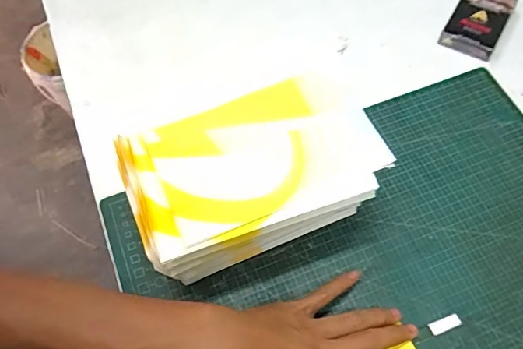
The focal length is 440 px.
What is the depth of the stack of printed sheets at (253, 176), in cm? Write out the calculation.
Opposite edges: (134, 217), (371, 122)
Actual size ≈ 23.0 cm
Size in pixels = √((371 − 134)² + (217 − 122)²) = 255 px
Depth = focal length × actual size / size in pixels = 440 × 23.0 / 255 = 39.7 cm
